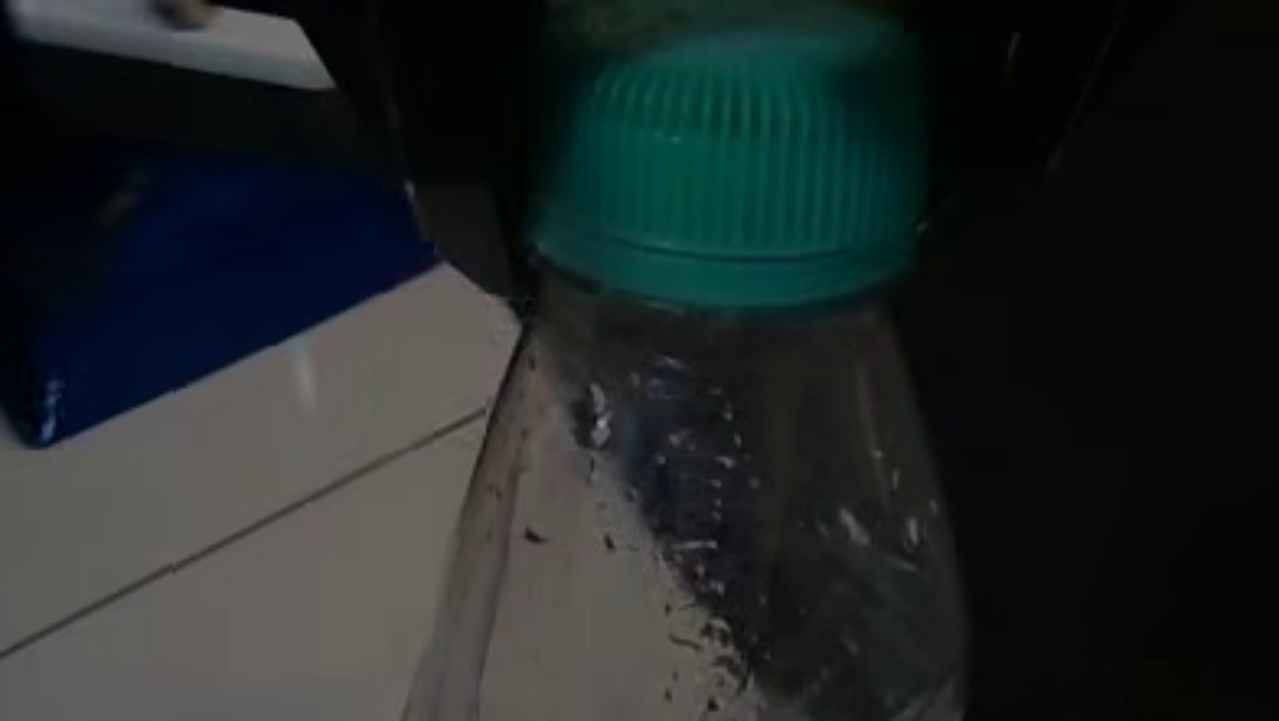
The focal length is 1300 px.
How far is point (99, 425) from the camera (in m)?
0.703
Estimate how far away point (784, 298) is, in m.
0.086
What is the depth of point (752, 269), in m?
0.084
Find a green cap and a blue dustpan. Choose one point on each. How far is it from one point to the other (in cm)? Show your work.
Green cap: at (732, 135), depth ≈ 8.0 cm
Blue dustpan: at (135, 203), depth ≈ 77.6 cm
Difference across the image ≈ 30.4 cm
Depth difference = 77.6 − 8.0 = 69.6 cm
Distance = √(difference across the image² + depth difference²) = √(30.4² + 69.6²) = 75.9 cm
